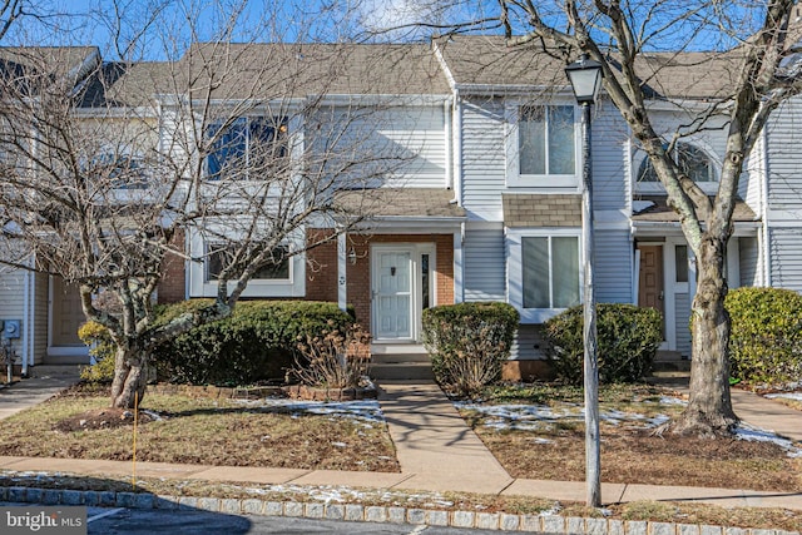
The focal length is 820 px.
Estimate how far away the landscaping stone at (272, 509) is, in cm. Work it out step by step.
Edges: (262, 508), (282, 508)
Actual size ~ 18.9 cm
Size in pixels = 282 - 262 = 20 px
Distance from the camera = focal length * actual size / size in pixels = 820 * 18.9 / 20 = 774.9 cm
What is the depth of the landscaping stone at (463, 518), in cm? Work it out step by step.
Edges: (452, 519), (473, 519)
Actual size ~ 18.8 cm
Size in pixels = 473 - 452 = 21 px
Distance from the camera = focal length * actual size / size in pixels = 820 * 18.8 / 21 = 734.1 cm
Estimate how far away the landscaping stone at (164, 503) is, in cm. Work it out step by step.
Edges: (154, 501), (177, 503)
Actual size ~ 21.6 cm
Size in pixels = sqrt((177 - 154)**2 + (503 - 501)**2) = 23 px
Distance from the camera = focal length * actual size / size in pixels = 820 * 21.6 / 23 = 770.1 cm
